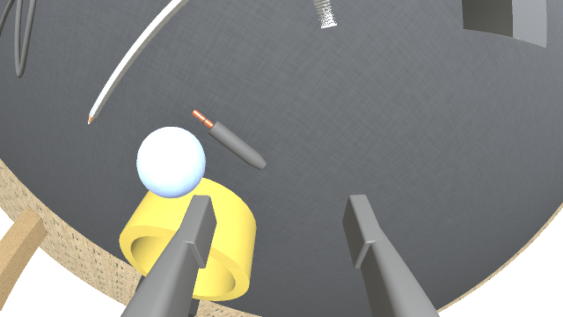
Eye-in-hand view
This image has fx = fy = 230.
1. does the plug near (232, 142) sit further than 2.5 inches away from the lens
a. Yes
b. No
a. Yes
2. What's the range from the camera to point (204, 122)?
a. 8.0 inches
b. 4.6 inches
b. 4.6 inches
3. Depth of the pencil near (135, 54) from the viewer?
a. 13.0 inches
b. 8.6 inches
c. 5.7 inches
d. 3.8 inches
d. 3.8 inches
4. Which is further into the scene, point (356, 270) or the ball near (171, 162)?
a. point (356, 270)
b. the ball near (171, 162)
a. point (356, 270)
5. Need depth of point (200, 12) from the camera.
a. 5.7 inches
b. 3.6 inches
b. 3.6 inches
